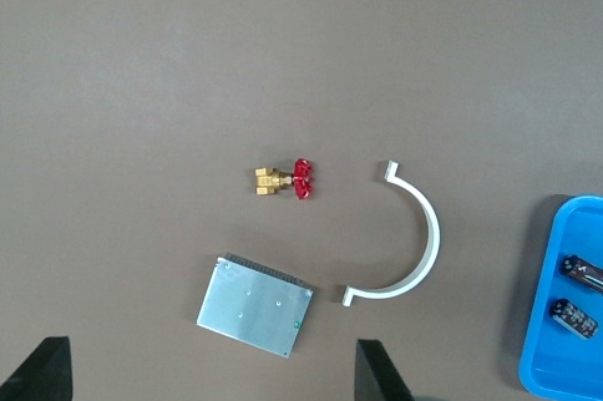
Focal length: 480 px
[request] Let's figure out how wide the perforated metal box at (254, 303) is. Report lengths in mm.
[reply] 129
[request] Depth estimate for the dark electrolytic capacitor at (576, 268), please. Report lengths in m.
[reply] 0.589
